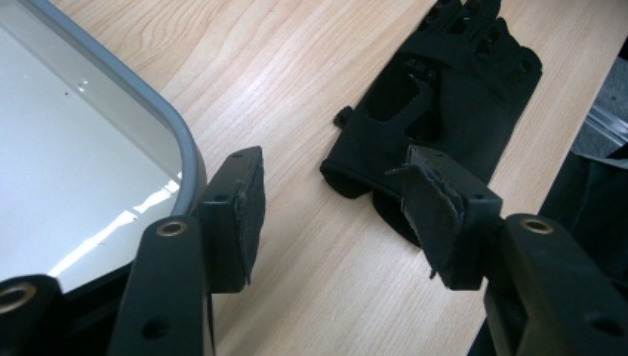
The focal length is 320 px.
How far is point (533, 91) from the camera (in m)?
0.232
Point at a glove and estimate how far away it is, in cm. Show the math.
Pixel: (443, 101)
Endpoints: (385, 68), (496, 164)
Size in pixels = sqrt((496 - 385)**2 + (164 - 68)**2) = 147 px
Physical size ~ 9.6 cm
Distance from the camera = focal length * physical size / size in pixels = 320 * 9.6 / 147 = 20.9 cm
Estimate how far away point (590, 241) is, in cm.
22.1
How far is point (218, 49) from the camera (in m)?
0.224
